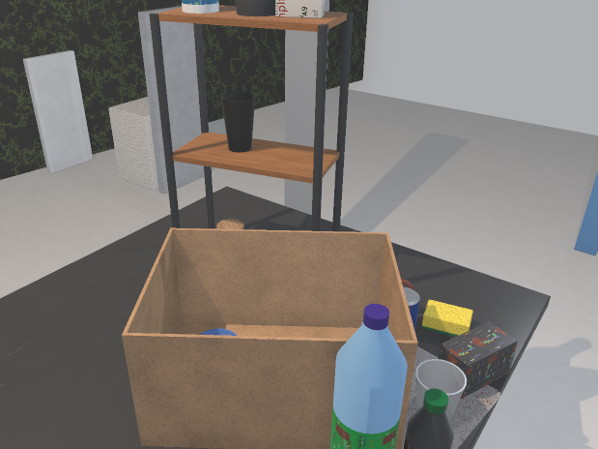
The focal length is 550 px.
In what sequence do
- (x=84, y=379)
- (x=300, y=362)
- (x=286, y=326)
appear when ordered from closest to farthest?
(x=300, y=362)
(x=84, y=379)
(x=286, y=326)

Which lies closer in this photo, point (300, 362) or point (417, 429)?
point (417, 429)

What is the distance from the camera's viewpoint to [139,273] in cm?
125.7

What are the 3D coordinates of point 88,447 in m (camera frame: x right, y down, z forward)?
(-0.326, 0.344, 0.835)

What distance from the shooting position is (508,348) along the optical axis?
0.954 meters

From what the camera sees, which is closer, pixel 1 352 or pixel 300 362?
pixel 300 362

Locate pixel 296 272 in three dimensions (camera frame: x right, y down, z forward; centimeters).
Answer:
(-0.6, 9.1, 103.4)

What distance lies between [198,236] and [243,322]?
21.2cm

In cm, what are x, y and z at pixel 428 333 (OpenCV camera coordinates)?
(25.7, 21.6, 109.1)

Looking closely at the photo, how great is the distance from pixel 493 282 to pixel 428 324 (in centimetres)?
25.4

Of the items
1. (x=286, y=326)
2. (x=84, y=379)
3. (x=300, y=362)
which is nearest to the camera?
(x=300, y=362)

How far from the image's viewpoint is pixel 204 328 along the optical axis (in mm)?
1084

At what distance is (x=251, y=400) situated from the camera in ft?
2.588

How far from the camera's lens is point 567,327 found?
245.0 centimetres

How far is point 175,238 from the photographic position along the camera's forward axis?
1002mm

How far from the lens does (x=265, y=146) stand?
118.2 cm

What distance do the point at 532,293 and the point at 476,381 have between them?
1.197ft

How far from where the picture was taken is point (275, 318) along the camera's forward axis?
3.570 feet

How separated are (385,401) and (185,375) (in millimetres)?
288

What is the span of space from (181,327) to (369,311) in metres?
0.551

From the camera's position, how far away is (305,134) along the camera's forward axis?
7.652 ft

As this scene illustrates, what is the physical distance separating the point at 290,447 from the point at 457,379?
292mm

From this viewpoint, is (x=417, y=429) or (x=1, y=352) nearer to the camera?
(x=417, y=429)
